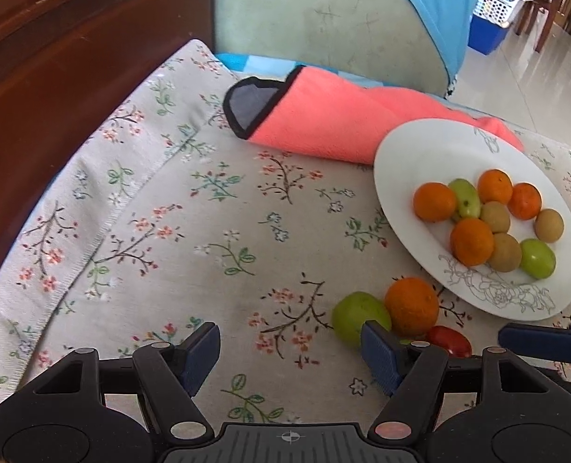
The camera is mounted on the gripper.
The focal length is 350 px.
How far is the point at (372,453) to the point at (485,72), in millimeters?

1661

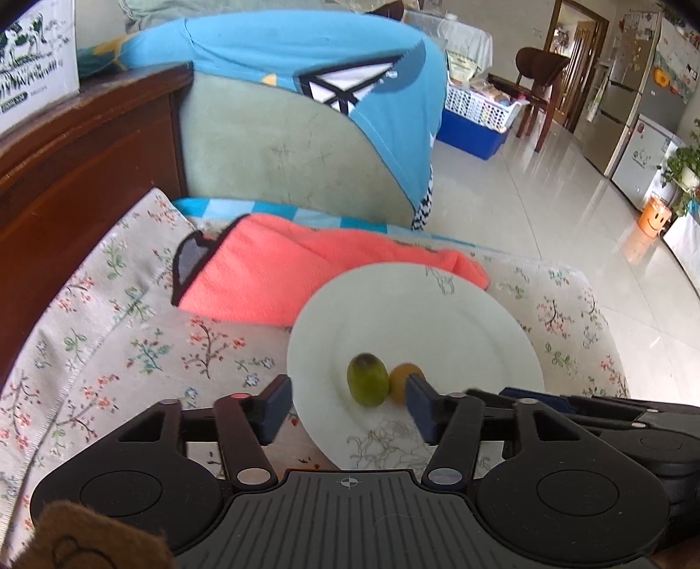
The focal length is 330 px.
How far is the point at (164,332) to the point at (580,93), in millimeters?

4977

